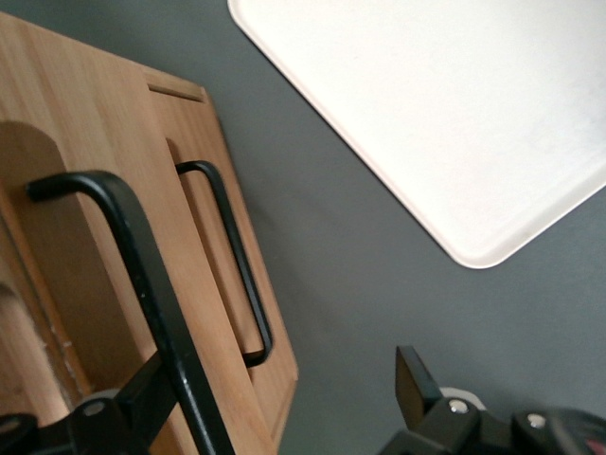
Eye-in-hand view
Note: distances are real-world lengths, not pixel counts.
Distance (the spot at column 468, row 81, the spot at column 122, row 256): 13.5 inches
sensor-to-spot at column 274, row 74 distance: 14.6 inches
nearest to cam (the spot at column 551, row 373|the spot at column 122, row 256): the spot at column 122, row 256
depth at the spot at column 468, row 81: 13.6 inches
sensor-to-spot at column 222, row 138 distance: 15.4 inches
